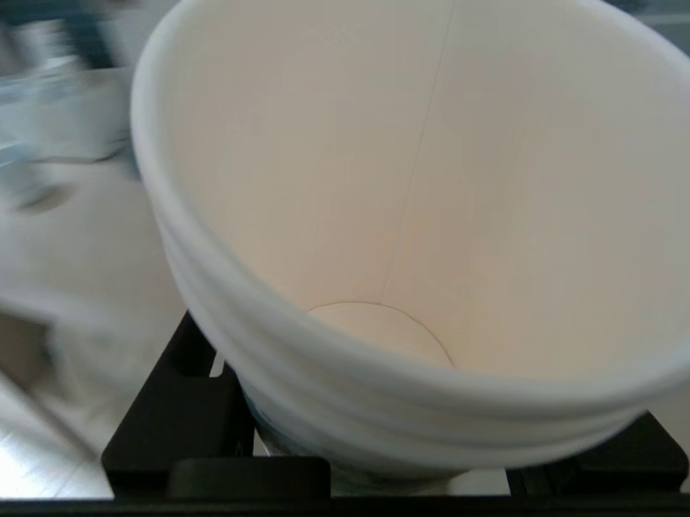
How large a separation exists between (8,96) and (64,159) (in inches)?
5.45

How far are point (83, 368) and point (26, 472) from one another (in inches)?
22.95

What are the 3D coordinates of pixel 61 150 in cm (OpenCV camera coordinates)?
(-46.9, -17.9, 75.7)

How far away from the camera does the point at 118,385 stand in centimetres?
94.9

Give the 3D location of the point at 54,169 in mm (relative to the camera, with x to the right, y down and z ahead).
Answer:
(-496, -153, 782)

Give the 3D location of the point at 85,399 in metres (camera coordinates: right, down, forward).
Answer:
(-0.555, 0.302, 0.978)

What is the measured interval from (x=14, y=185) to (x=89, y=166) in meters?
0.13

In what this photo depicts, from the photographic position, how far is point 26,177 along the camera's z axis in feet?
2.20

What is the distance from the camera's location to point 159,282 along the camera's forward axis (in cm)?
52.9

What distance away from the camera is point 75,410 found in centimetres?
102.4

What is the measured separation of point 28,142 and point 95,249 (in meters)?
0.33

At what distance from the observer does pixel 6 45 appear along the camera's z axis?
0.84 metres

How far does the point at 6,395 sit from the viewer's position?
1043 mm

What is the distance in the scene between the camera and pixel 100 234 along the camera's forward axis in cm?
62.1

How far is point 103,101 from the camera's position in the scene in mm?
751

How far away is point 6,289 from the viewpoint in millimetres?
576
